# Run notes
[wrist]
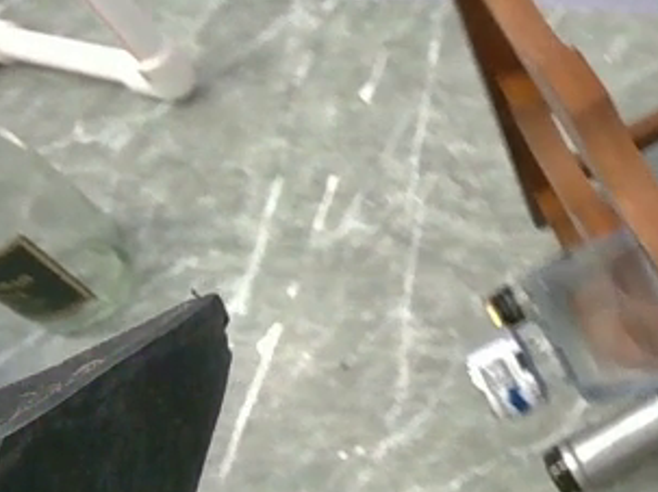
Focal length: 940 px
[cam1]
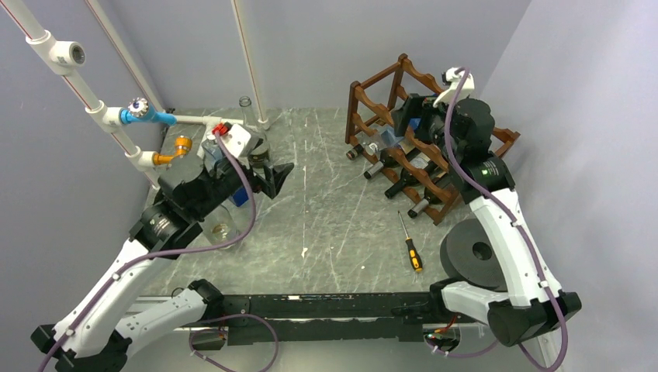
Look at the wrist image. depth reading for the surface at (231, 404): 60.4 centimetres
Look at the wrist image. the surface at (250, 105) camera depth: 71.6 centimetres
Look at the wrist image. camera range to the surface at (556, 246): 57.1 centimetres
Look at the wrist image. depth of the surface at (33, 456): 10.3 centimetres
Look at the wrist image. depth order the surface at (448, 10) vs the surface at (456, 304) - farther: the surface at (448, 10)
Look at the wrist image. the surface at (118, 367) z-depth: 12.2 centimetres
